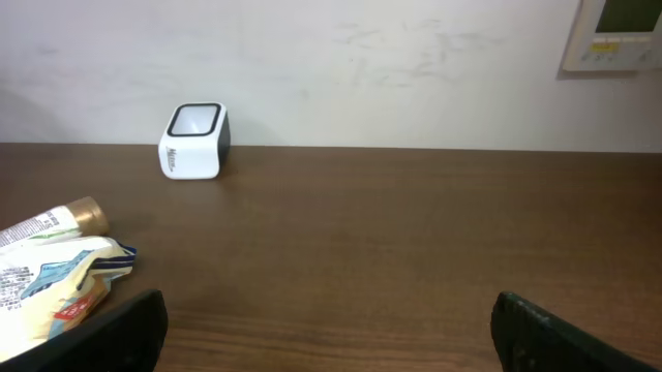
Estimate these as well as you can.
Camera distance of point (74, 153)? Report lengths in mm. Just the number.
626
Which one is more distant from the lens: point (73, 37) or point (377, 244)?
point (73, 37)
What's the distance between point (560, 16) and point (393, 122)? Report lengths in mm. Just the number.
291
